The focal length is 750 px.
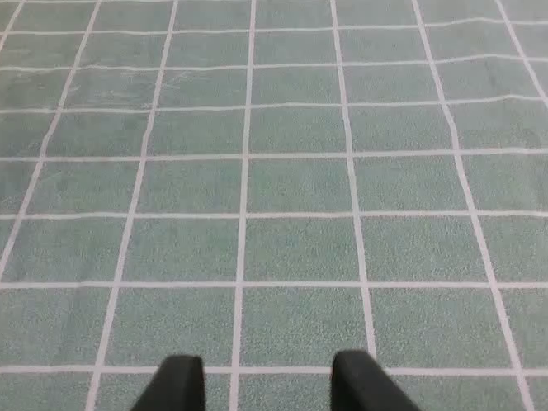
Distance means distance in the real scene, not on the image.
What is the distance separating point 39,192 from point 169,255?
0.247 ft

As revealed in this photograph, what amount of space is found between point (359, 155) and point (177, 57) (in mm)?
131

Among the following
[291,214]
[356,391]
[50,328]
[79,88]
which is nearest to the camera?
[356,391]

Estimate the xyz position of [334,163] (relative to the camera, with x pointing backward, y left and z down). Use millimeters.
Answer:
(-340, -27, -19)

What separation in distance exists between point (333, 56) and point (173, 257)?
0.17 meters

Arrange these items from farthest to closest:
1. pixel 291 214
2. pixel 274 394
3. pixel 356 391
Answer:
pixel 291 214 > pixel 274 394 > pixel 356 391

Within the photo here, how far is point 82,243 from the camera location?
1.006 feet

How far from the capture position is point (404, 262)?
0.962 feet

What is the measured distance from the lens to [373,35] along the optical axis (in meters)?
0.42

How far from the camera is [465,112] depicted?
1.198 feet

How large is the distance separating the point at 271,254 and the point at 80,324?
3.10 inches

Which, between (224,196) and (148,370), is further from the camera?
(224,196)

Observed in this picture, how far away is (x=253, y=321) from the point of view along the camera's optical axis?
273mm

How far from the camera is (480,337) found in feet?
0.87

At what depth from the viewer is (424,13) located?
43.9 cm

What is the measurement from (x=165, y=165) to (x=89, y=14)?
16.2 centimetres

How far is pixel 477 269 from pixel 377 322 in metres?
0.05

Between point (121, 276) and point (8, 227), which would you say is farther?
point (8, 227)

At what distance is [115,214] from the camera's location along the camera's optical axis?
1.048 ft

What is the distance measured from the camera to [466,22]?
1.406 feet

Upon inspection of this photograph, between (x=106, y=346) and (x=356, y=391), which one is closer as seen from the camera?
(x=356, y=391)

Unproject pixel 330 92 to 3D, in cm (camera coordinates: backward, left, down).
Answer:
(-38.3, -2.9, -5.7)

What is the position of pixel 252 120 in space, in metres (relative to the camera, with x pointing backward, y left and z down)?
(-0.368, 0.010, -0.042)
